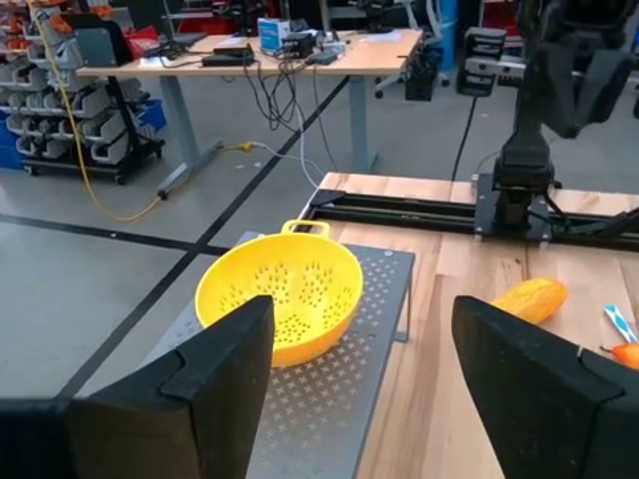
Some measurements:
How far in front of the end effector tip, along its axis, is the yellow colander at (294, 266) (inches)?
12.7 inches

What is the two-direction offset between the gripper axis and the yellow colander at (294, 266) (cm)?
Left 4.5 centimeters and down 12.3 centimeters

